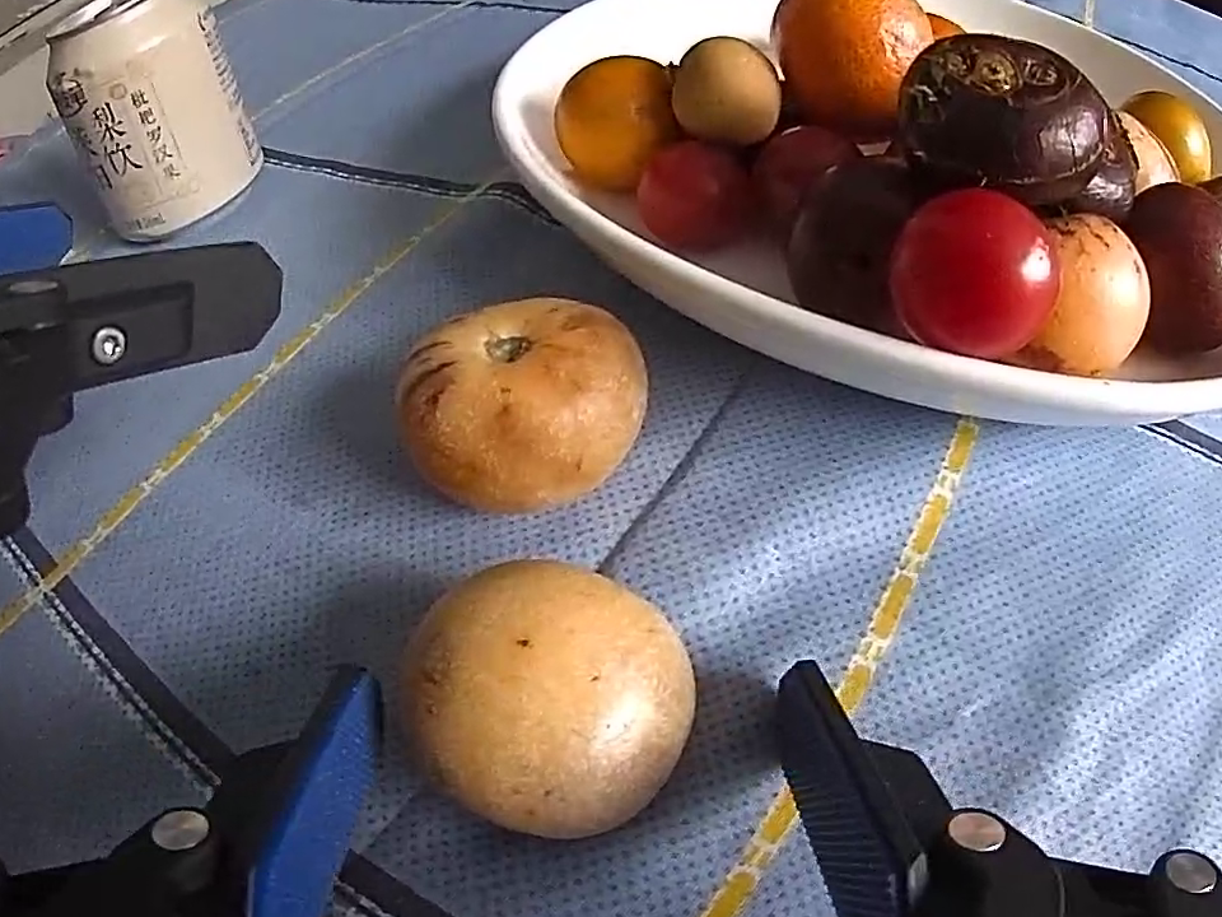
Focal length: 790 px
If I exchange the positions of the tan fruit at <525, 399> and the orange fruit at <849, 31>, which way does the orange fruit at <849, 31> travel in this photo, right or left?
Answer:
Left.
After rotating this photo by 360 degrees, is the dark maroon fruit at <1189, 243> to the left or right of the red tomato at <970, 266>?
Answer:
Right.
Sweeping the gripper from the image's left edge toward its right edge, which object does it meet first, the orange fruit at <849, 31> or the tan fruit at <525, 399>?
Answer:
The tan fruit.
